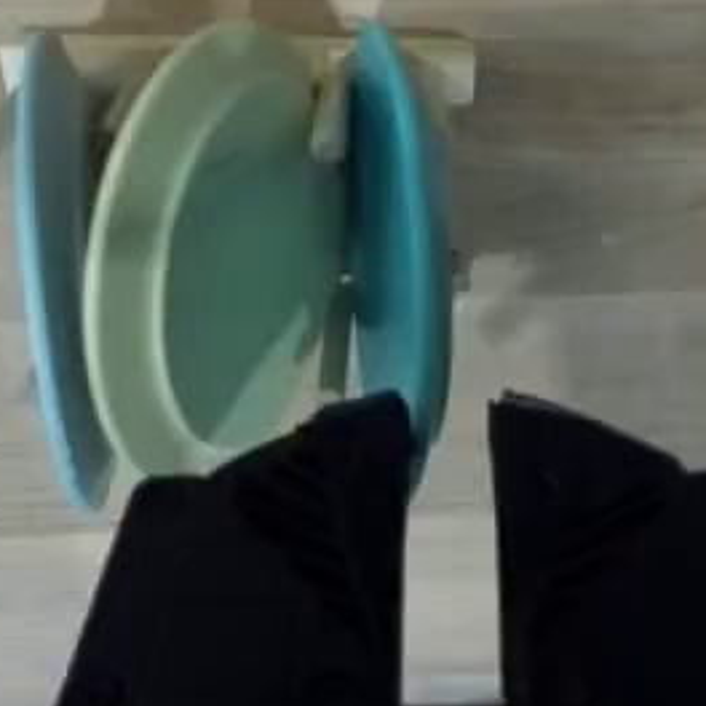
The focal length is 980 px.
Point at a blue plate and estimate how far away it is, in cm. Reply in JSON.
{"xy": [52, 113], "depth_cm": 20.0}
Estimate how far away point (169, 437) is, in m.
0.225
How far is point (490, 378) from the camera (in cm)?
33.6
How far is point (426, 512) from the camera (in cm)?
36.5
